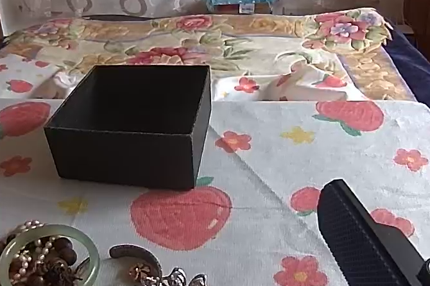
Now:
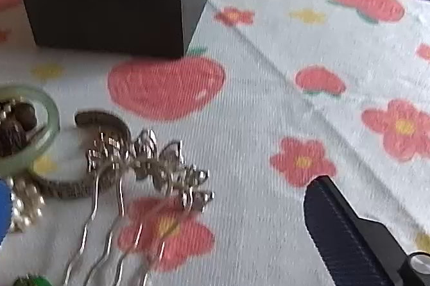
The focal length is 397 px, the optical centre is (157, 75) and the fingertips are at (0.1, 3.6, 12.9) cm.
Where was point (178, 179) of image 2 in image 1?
out of view
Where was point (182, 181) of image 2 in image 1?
out of view
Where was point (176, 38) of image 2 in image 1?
[188, 175]
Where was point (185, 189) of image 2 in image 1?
out of view
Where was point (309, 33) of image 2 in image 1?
[299, 153]
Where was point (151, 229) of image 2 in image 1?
out of view
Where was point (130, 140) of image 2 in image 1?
[162, 273]
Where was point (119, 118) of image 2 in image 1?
[147, 251]
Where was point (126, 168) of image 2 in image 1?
out of view
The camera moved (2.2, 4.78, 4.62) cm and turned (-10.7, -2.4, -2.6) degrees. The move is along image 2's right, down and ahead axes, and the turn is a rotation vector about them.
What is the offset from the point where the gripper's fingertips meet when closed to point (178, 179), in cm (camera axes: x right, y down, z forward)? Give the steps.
Match in image 1: out of view, so can't triangulate
Depth ~ 18.4 cm
Right of the camera = (x - centre x) * depth / focal length = (178 - 157) * 18.4 / 397 = 1.0 cm
Down from the camera = (y - centre y) * depth / focal length = (179 - 75) * 18.4 / 397 = 4.8 cm
From the fingertips = (right, down, depth) - fingertips = (1.0, 4.8, 18.4) - (0.1, 3.6, 12.9) = (0.9, 1.2, 5.5) cm
Between the fingers? no
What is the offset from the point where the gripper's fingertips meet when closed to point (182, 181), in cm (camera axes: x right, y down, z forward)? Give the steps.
Match in image 1: out of view, so can't triangulate
Depth ~ 18.3 cm
Right of the camera = (x - centre x) * depth / focal length = (182 - 157) * 18.3 / 397 = 1.2 cm
Down from the camera = (y - centre y) * depth / focal length = (181 - 75) * 18.3 / 397 = 4.9 cm
From the fingertips = (right, down, depth) - fingertips = (1.2, 4.9, 18.3) - (0.1, 3.6, 12.9) = (1.1, 1.3, 5.4) cm
Between the fingers? no
